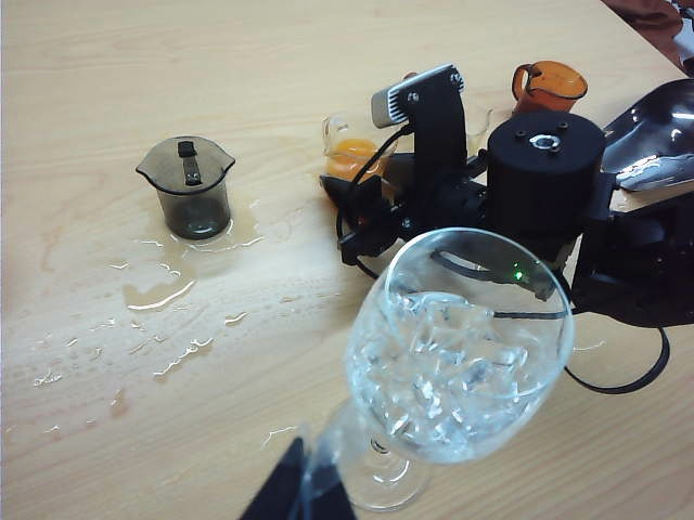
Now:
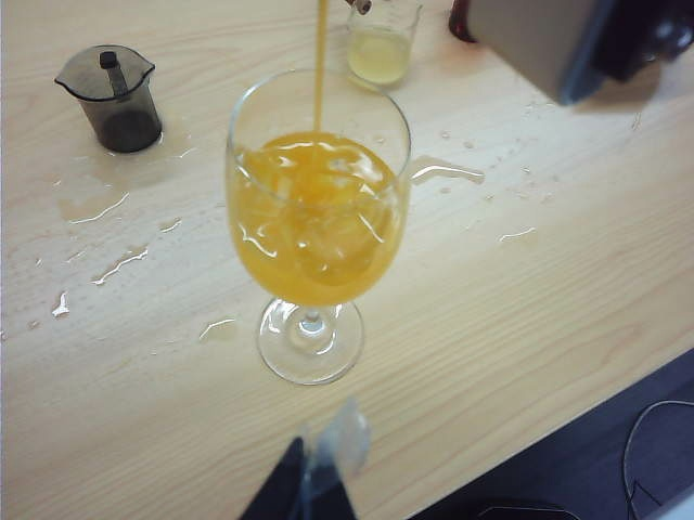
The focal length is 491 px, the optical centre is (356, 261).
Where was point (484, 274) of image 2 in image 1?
[557, 392]
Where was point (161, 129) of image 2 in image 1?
[230, 216]
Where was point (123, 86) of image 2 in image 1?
[195, 172]
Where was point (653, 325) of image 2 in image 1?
out of view
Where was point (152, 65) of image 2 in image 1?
[233, 160]
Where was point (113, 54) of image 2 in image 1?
[191, 144]
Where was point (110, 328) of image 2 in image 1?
[169, 432]
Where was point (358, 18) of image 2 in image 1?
hidden
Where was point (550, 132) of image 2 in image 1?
hidden
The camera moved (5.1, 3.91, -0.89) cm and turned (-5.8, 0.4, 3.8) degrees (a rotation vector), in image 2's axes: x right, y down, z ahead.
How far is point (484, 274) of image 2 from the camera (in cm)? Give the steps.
In image 1: (557, 392)
Lens distortion: small
Without the rotation = (557, 392) rotated by (5.8, -0.4, -3.8) degrees = (555, 327)
Shift in x = 555 - 484 = 71 px
Pixels from centre = 555 - 356 = 199 px
Depth = (focal length · move right - pixels from centre · move ahead) / shift = (491 · 5.1 - 199 · (-0.89)) / 71 = (2504.1 - (-177.11)) / 71 = 2681.21 / 71 = 37.8 cm
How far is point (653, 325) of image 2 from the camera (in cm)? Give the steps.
In image 1: out of view, so can't triangulate
Estimated depth ≈ 37.1 cm
